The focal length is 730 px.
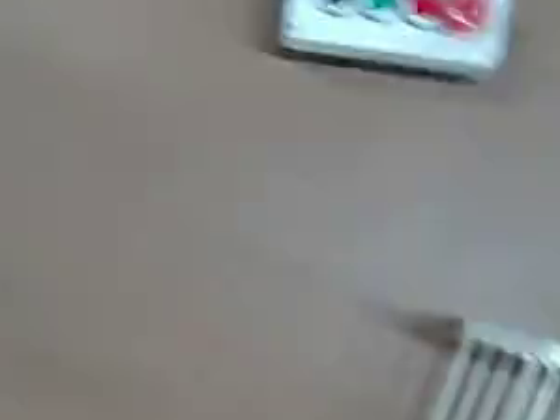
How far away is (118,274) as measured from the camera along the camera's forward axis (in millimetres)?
631

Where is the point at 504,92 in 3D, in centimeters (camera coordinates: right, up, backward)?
(19.5, 10.1, -66.6)

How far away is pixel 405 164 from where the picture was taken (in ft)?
2.15

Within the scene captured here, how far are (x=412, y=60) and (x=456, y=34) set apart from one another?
0.04m

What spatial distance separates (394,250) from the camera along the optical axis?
25.57 inches

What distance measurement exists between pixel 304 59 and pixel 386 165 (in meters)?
0.12

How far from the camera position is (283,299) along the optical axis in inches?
25.19

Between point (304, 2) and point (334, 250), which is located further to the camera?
point (334, 250)

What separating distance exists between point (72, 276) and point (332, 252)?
0.23 metres

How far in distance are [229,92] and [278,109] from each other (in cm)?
4.5

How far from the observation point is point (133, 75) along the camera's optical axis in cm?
64.3

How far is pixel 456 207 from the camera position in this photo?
2.152 ft

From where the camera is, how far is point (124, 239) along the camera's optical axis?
63.3 centimetres

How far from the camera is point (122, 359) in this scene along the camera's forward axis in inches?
24.65

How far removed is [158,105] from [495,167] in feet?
0.99

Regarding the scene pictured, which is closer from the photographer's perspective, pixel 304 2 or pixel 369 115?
pixel 304 2

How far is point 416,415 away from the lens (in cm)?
64.1

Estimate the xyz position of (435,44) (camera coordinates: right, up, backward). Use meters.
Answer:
(0.120, 0.129, -0.594)

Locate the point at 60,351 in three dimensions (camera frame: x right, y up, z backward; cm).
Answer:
(-19.5, -12.6, -62.2)

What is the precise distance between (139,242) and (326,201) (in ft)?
0.55

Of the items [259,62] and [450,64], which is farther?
[259,62]
